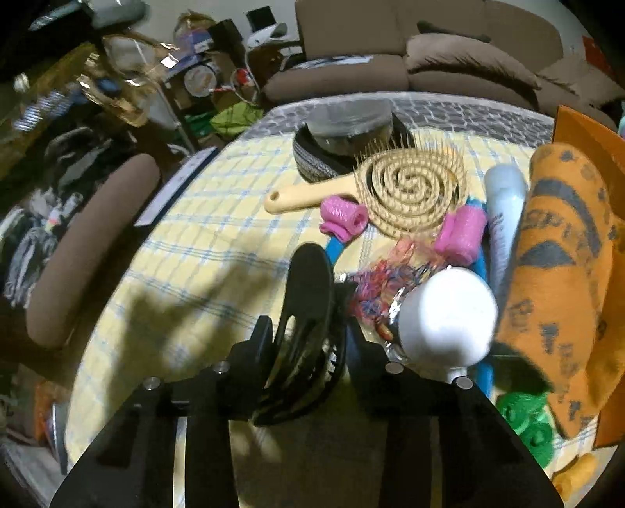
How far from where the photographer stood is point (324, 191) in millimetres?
175

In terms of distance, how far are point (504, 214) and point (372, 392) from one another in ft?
0.375

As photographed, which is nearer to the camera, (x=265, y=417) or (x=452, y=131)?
(x=265, y=417)

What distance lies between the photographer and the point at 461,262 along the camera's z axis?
0.365ft

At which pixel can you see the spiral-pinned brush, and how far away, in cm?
(406, 188), 15.5 cm

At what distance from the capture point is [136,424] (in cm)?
4.3

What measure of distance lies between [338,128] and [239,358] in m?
0.177

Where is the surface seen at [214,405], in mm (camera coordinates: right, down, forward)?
(-27, 42, 57)

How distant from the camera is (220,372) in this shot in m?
0.074

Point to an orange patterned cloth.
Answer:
(563,274)

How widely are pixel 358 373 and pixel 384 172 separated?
0.143 m

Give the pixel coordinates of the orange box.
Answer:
[586, 129]

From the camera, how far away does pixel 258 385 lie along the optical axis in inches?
2.87

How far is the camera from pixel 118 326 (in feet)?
0.566

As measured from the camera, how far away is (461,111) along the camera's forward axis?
26.5 centimetres

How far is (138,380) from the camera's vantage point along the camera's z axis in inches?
5.31

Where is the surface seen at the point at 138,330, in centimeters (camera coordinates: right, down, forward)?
(-14.5, 5.9, 16.4)

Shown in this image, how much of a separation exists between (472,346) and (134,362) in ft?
0.733
